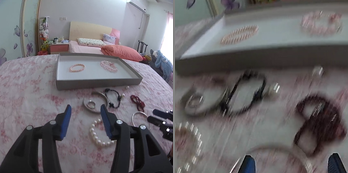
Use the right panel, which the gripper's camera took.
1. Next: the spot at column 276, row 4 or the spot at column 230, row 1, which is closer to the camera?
spot at column 276, row 4
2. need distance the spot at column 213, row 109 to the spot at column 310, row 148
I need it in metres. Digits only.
0.120
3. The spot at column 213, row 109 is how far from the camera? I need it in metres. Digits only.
0.223
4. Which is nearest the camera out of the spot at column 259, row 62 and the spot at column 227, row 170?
spot at column 227, row 170
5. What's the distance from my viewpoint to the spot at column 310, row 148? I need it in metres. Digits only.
0.154
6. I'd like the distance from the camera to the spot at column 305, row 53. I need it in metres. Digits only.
0.222
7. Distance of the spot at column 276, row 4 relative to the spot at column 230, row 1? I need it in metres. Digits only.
1.659
